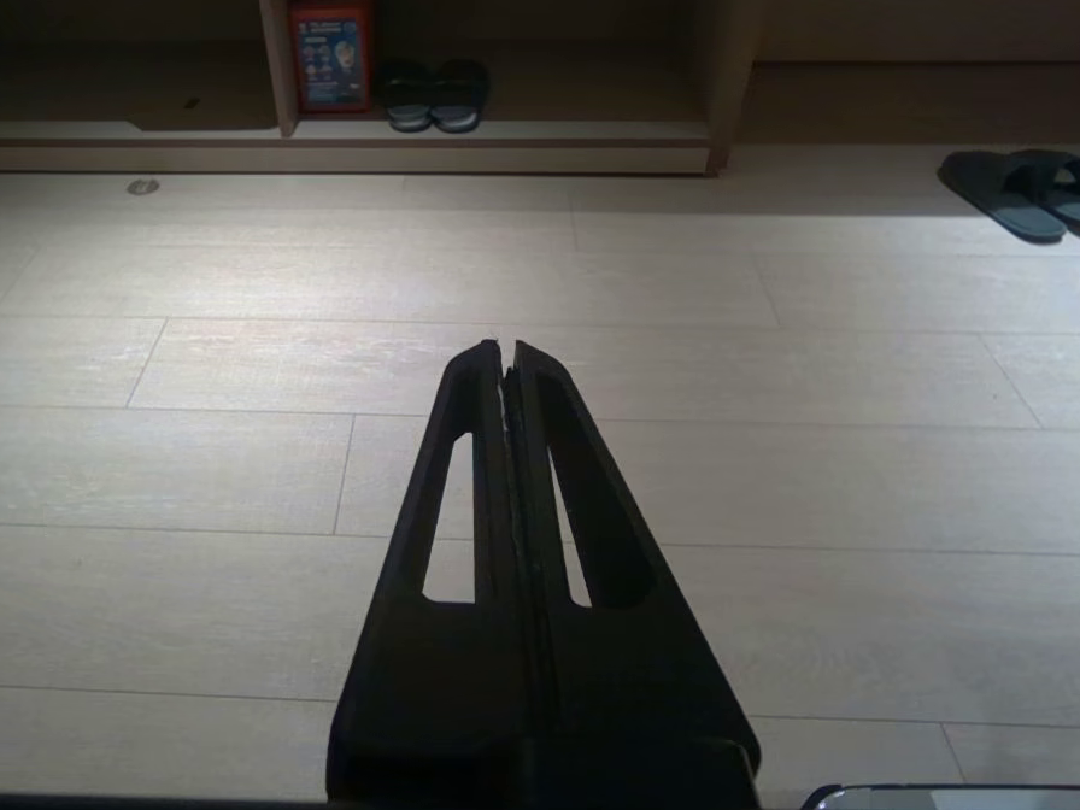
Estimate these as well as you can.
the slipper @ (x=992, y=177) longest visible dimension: 0.23 m.
